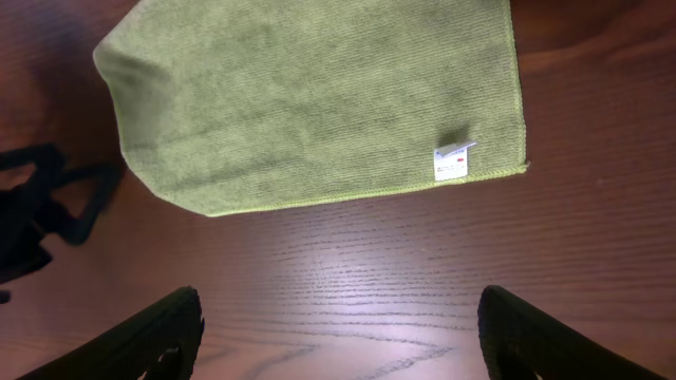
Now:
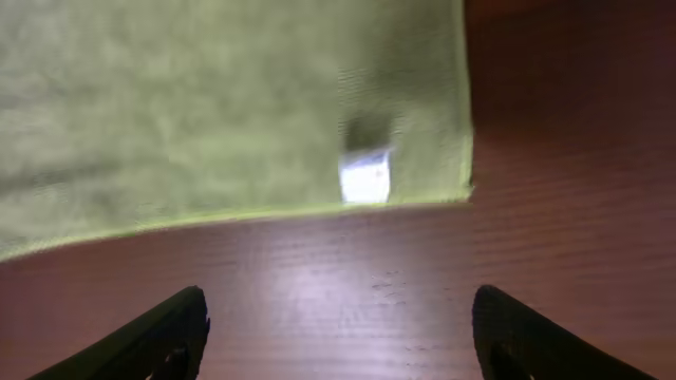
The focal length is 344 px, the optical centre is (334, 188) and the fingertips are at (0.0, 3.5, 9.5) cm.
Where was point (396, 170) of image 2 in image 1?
[472, 156]
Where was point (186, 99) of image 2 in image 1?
[319, 117]
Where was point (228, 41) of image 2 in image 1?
[349, 77]
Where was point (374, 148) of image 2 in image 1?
[456, 142]
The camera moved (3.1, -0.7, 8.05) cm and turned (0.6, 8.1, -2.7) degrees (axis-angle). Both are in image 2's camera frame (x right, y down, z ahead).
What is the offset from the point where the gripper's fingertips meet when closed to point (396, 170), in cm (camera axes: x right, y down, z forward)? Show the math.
Same point in image 1: (472, 156)
Lens distortion: small
Without the rotation = (472, 156) rotated by (-0.6, -8.1, 2.7) degrees = (419, 166)
Disparity in x = 419 − 396 = 23 px
Pixels from centre = 419 − 334 = 85 px
Depth = (focal length × move right − pixels from centre × move ahead) / disparity = (344 × 3.1 − 85 × 8.05) / 23 = (1066.4 − 684.25) / 23 = 382.15 / 23 = 16.6 cm
Right of the camera = (x − centre x) × depth / focal length = (396 − 334) × 16.6 / 344 = 3.0 cm
Down from the camera = (y − centre y) × depth / focal length = (170 − 188) × 16.6 / 344 = -0.9 cm
From the fingertips = (right, down, depth) − fingertips = (3.0, -0.9, 16.6) − (0.0, 3.5, 9.5) = (3.0, -4.4, 7.1) cm
Between the fingers? no
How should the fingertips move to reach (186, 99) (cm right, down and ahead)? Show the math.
Same point in image 1: (319, 117)
Lens distortion: small
Without the rotation = (319, 117) rotated by (-0.6, -8.1, 2.7) degrees = (273, 118)
Disparity in x = 273 − 186 = 87 px
Pixels from centre = 273 − 334 = -61 px
Depth = (focal length × move right − pixels from centre × move ahead) / disparity = (344 × 3.1 − (-61) × 8.05) / 87 = (1066.4 − (-491.05)) / 87 = 1557.45 / 87 = 17.9 cm
Right of the camera = (x − centre x) × depth / focal length = (186 − 334) × 17.9 / 344 = -7.7 cm
Down from the camera = (y − centre y) × depth / focal length = (99 − 188) × 17.9 / 344 = -4.6 cm
From the fingertips = (right, down, depth) − fingertips = (-7.7, -4.6, 17.9) − (0.0, 3.5, 9.5) = (-7.7, -8.1, 8.4) cm
Between the fingers? no
